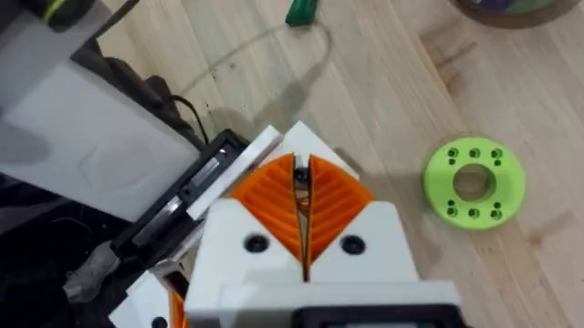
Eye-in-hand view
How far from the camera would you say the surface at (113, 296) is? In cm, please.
The depth is 139.3 centimeters.
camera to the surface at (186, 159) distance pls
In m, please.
0.197 meters from the camera.
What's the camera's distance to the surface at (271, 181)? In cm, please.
Somewhere near 15.4 centimeters.
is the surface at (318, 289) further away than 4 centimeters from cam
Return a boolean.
true
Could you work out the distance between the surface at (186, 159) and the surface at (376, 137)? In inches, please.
Estimated: 8.9 inches.
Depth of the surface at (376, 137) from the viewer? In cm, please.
Roughly 36.1 centimeters from the viewpoint.
